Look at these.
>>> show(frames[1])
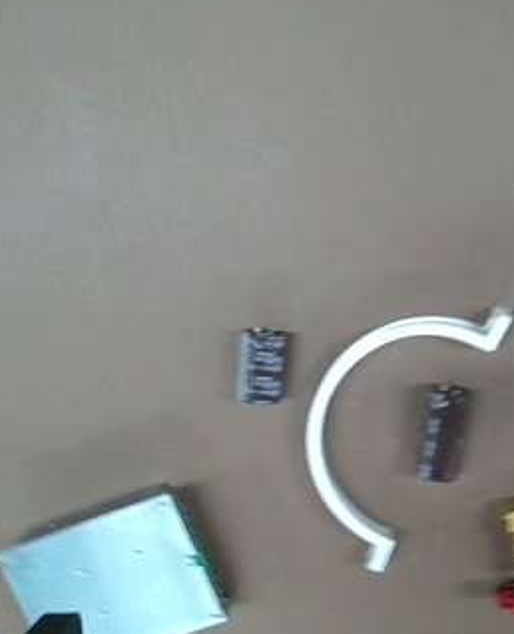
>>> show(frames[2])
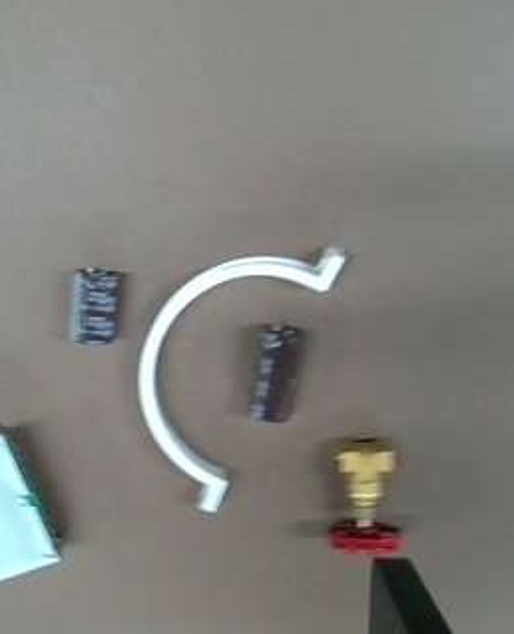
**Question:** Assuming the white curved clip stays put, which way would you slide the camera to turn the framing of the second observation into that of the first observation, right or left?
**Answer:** left

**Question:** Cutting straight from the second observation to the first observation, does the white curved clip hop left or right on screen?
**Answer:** right

